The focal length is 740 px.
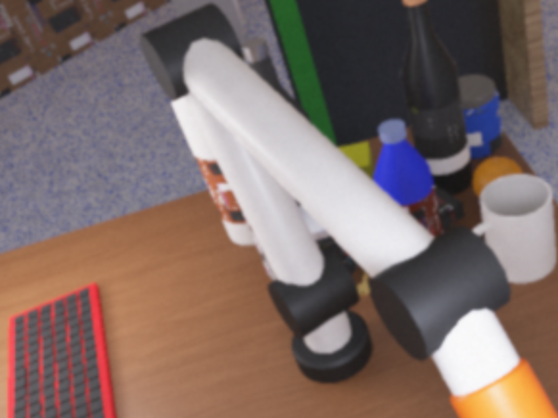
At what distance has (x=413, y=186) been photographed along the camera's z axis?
84.3cm

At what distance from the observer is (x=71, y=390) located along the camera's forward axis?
3.105 feet

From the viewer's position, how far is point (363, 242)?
55.3 centimetres

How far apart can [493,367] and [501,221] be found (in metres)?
0.365

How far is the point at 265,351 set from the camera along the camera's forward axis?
3.014 feet

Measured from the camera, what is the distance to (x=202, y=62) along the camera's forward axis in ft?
2.300

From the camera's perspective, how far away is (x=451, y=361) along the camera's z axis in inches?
20.00

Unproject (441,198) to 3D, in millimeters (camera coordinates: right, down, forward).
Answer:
(226, -15, 1010)

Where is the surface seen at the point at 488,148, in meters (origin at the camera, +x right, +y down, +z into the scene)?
(0.314, -0.091, 1.087)

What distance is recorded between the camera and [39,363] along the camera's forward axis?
1000mm

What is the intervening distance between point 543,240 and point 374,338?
0.232 m

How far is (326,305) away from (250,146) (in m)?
0.222

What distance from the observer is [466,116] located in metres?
1.055

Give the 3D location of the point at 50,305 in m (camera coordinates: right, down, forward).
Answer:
(-0.323, 0.139, 1.092)

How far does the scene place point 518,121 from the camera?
2.433 m
